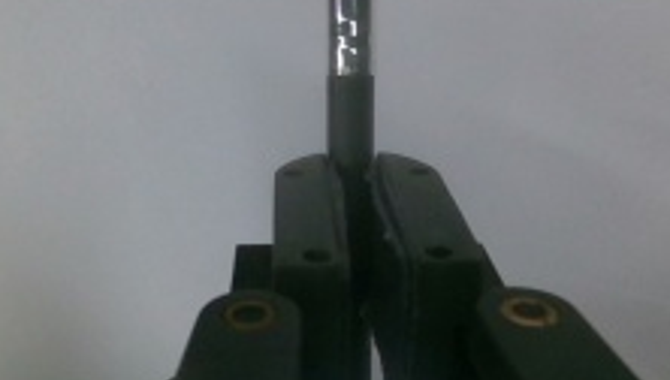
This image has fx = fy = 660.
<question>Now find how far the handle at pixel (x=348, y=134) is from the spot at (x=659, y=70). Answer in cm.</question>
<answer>About 11.4 cm</answer>
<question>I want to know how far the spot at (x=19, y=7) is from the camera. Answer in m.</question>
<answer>About 0.211 m</answer>
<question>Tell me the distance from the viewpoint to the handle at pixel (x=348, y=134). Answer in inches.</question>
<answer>About 3.5 in</answer>
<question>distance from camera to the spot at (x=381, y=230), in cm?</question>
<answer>About 8.2 cm</answer>
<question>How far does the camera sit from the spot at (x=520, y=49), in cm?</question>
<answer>About 17.5 cm</answer>
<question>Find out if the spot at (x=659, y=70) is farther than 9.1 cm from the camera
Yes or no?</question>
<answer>Yes</answer>
